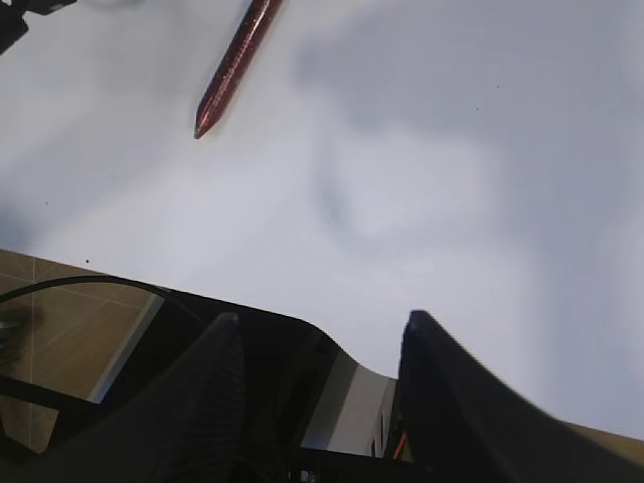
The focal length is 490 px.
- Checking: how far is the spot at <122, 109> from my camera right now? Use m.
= 0.318
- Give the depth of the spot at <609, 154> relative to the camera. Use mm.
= 263
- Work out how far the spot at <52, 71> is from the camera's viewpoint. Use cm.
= 32.3
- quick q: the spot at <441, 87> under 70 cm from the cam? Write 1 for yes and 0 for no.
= 1
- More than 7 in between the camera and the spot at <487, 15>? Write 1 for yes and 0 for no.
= 1
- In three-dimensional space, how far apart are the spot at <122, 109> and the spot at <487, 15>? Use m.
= 0.225
